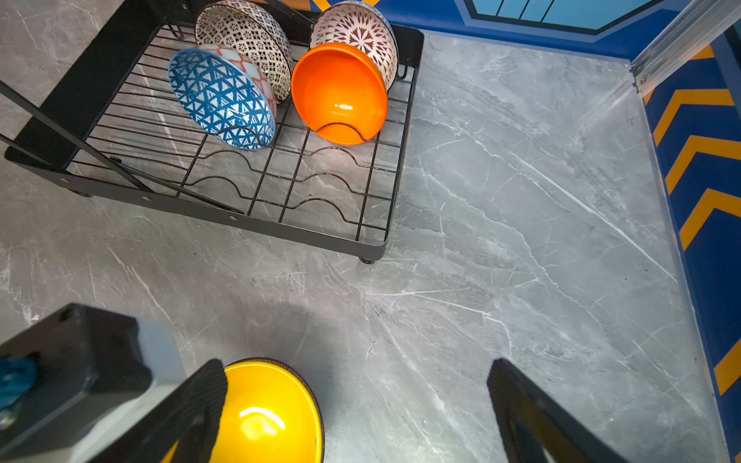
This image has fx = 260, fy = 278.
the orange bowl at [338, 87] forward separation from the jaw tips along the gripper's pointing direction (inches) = 12
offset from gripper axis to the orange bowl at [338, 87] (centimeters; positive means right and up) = -3, 9
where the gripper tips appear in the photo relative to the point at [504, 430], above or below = above
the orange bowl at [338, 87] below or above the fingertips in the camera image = above
